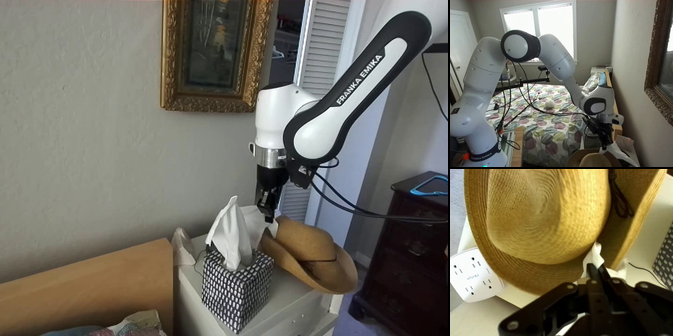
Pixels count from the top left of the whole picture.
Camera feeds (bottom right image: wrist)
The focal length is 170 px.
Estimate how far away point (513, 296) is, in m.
0.38
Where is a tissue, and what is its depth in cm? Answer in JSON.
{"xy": [596, 258], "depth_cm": 16.2}
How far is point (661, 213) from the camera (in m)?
0.28
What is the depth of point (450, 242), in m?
1.12
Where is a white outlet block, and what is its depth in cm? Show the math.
Pixel: (473, 274)
Edge pixels: (454, 255), (486, 298)
Size in the image = sqrt((486 - 454)^2 + (298 - 255)^2) = 54 px
Physical size ≈ 10.2 cm
Distance from the camera = focal length * physical size / size in the image = 170 * 10.2 / 54 = 32.1 cm
